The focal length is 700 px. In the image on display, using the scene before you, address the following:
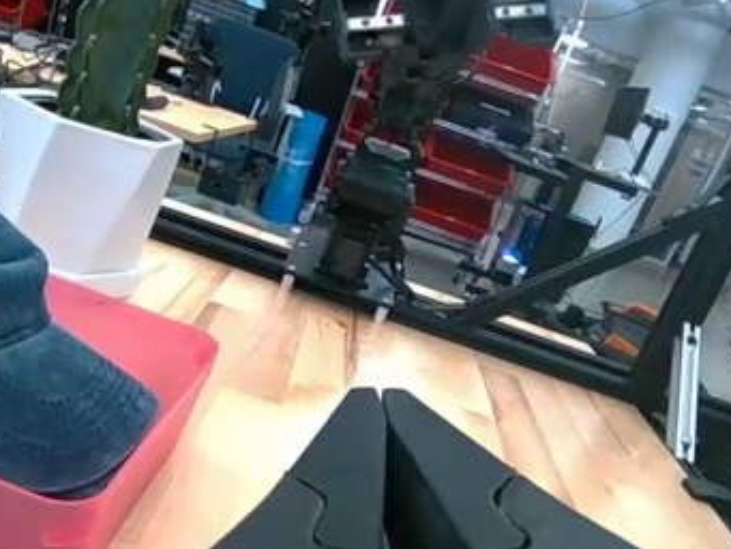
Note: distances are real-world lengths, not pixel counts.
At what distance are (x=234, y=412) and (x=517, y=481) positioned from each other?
0.423 metres

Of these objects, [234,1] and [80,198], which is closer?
[80,198]

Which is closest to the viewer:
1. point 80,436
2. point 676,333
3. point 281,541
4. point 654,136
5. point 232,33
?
point 281,541

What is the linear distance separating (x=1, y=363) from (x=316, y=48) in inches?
183.03

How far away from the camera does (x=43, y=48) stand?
7.300ft

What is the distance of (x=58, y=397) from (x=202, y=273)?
0.398m

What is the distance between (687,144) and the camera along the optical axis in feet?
15.377

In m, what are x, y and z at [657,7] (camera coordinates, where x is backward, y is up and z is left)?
(-4.702, 1.730, -1.884)

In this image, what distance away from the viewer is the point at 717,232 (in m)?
0.746

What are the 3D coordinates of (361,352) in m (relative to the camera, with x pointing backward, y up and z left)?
(-0.663, -0.075, 0.005)

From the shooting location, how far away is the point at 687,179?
15.395 feet

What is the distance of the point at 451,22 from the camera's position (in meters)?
0.554

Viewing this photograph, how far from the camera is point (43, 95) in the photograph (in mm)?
563

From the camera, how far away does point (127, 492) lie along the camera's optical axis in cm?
31.1

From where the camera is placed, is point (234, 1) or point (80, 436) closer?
point (80, 436)

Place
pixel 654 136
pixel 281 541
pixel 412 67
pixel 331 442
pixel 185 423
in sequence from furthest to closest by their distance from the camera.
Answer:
1. pixel 654 136
2. pixel 412 67
3. pixel 185 423
4. pixel 331 442
5. pixel 281 541

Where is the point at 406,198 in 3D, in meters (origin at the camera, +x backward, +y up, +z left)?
(-0.741, 0.079, -0.041)

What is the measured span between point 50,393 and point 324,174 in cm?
439.9

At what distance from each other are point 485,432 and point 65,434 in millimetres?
375

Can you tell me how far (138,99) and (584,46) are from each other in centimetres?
472.3

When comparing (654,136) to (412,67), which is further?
(654,136)

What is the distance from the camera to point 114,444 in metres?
0.329

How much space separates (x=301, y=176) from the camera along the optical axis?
447.6 cm
